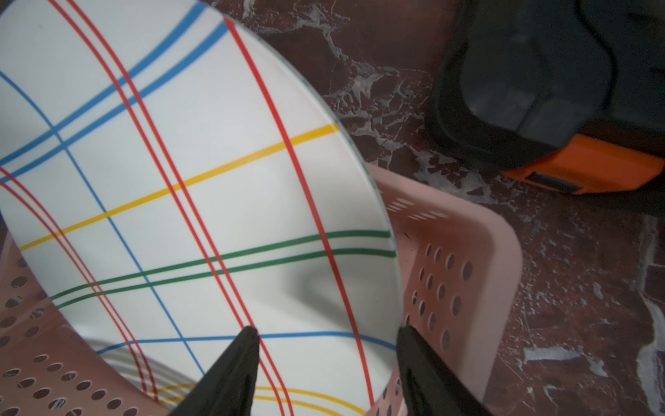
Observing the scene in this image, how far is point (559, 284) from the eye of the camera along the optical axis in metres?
0.157

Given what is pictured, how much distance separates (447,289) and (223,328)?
0.414ft

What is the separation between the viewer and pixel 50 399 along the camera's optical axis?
173 mm

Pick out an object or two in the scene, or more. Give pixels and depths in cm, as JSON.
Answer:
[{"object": "orange latch", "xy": [590, 166], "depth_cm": 10.4}]

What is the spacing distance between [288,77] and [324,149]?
0.96 inches

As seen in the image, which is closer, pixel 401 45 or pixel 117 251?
pixel 117 251

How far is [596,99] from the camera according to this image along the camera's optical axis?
88 millimetres

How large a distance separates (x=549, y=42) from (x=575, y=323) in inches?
6.56

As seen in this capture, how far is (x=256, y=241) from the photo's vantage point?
0.358 ft

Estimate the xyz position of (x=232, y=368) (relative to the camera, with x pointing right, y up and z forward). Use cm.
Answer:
(-2.9, -4.7, 7.1)

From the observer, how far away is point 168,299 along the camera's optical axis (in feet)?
0.479

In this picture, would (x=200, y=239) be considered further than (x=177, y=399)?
No

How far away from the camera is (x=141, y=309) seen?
161 millimetres

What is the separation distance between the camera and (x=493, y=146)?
0.375ft

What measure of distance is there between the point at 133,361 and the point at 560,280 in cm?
32.2

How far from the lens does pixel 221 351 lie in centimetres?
14.8

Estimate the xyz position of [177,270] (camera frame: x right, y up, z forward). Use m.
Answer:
(-0.085, -0.036, 0.134)

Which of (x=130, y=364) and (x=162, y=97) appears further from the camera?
(x=130, y=364)
